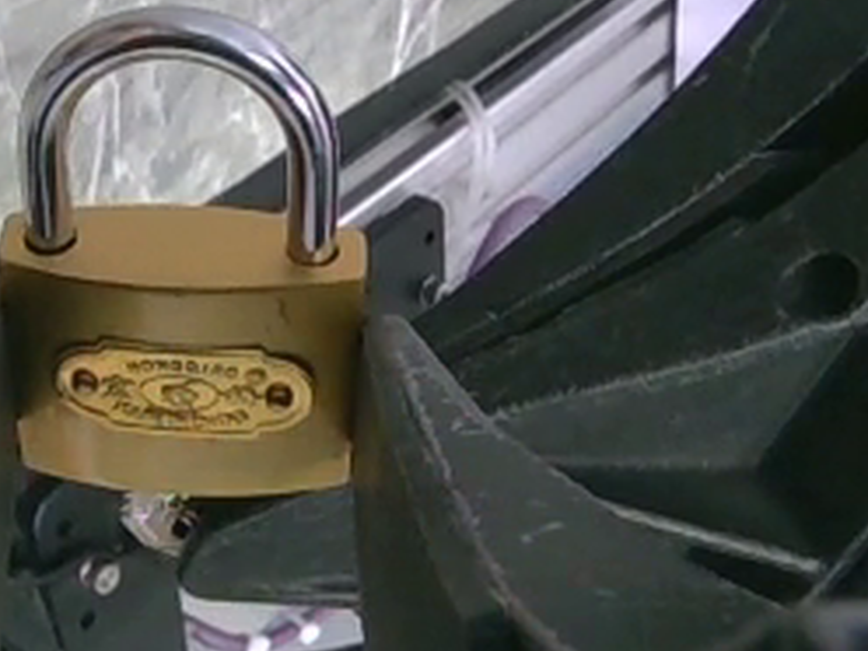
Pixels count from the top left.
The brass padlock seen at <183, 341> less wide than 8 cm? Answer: Yes
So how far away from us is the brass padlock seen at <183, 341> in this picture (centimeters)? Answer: Approximately 13.7 cm
